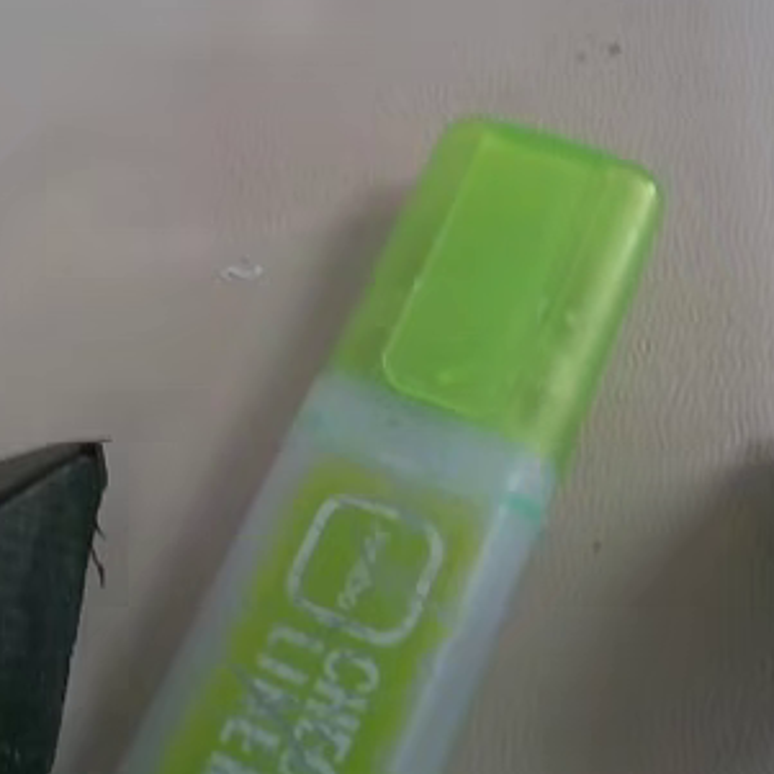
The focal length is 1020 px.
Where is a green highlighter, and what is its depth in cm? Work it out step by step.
Location: (402, 554)
Edges: (233, 553), (482, 664)
Size in the image = √((482 − 233)² + (664 − 553)²) = 273 px
Physical size ≈ 2.3 cm
Distance = focal length × physical size ÷ size in the image = 1020 × 2.3 ÷ 273 = 8.6 cm
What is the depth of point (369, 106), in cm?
12.4
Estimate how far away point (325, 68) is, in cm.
12.6
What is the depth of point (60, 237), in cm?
12.2
